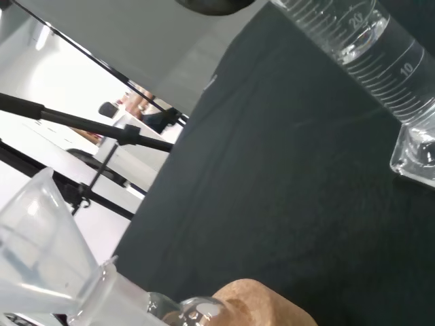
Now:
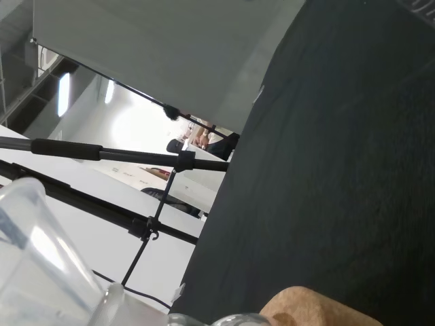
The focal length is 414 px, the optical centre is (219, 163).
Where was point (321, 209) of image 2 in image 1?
[266, 212]
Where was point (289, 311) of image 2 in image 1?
[242, 298]
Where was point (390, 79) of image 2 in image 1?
[340, 113]
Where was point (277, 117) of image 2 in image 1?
[229, 114]
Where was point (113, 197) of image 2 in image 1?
[36, 153]
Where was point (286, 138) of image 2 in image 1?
[237, 137]
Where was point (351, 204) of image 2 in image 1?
[293, 213]
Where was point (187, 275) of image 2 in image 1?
[121, 248]
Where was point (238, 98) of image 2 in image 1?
[184, 76]
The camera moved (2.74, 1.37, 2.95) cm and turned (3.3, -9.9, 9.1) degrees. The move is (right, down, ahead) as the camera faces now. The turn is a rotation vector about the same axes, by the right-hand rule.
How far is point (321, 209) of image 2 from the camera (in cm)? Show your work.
In image 1: (266, 212)
Lens distortion: small
With the camera's turn undone = (266, 212) rotated by (-3.3, 9.9, -9.1) degrees = (351, 224)
Parallax in x = 351 - 321 = 30 px
Pixels from centre = 351 - 219 = 132 px
Depth = (focal length * move right - pixels from centre * move ahead) / parallax = (414 * 2.74 - 132 * 2.95) / 30 = (1134.36 - 389.4) / 30 = 744.96 / 30 = 24.8 cm
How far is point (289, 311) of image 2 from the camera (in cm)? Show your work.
In image 1: (242, 298)
Lens distortion: small
With the camera's turn undone = (242, 298) rotated by (-3.3, 9.9, -9.1) degrees = (341, 318)
Parallax in x = 341 - 289 = 52 px
Pixels from centre = 341 - 219 = 122 px
Depth = (focal length * move right - pixels from centre * move ahead) / parallax = (414 * 2.74 - 122 * 2.95) / 52 = (1134.36 - 359.9) / 52 = 774.46 / 52 = 14.9 cm
